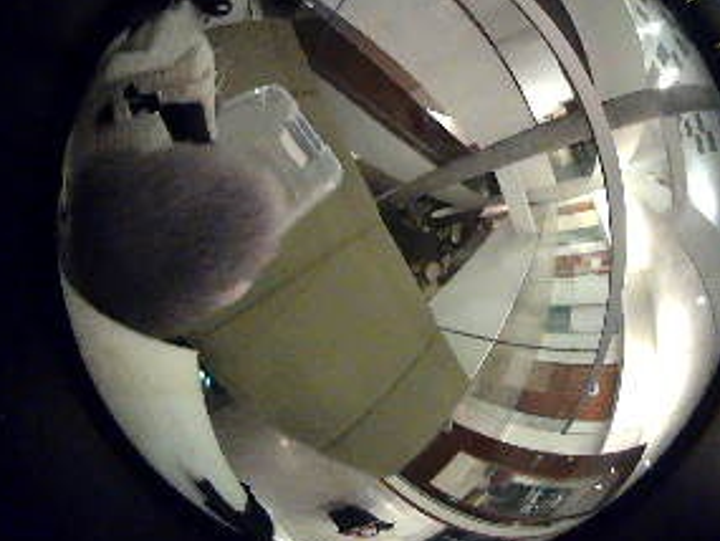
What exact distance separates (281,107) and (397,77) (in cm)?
451.2

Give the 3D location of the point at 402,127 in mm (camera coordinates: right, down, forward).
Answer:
(904, -3357, 3582)

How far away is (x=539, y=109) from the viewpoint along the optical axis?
1.98 m

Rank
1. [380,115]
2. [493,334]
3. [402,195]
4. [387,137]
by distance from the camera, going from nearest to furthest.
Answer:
[493,334] → [380,115] → [387,137] → [402,195]

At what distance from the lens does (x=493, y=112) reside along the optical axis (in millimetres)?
2302

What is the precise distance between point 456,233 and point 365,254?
20.848 feet

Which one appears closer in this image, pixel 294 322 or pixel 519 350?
pixel 294 322

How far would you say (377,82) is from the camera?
2.85m

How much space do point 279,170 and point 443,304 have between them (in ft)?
11.51

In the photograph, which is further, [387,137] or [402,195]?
[402,195]

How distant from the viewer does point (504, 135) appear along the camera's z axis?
2.67 m

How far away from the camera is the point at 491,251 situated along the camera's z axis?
3913mm

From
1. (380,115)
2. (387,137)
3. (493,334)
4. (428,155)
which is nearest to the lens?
(493,334)

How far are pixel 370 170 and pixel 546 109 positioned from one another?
5.34 meters

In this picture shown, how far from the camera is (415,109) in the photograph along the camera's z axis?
3.38 meters

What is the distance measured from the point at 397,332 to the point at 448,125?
16.955 feet

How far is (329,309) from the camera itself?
1.957 ft

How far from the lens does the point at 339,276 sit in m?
0.61

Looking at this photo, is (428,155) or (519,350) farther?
(428,155)

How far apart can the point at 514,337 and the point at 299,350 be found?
2.89 m

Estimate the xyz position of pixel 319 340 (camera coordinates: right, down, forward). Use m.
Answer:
(-0.126, 0.212, 0.580)

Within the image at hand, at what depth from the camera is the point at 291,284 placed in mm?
548

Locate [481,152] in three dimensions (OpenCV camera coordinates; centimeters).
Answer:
(282.5, -271.5, 328.5)
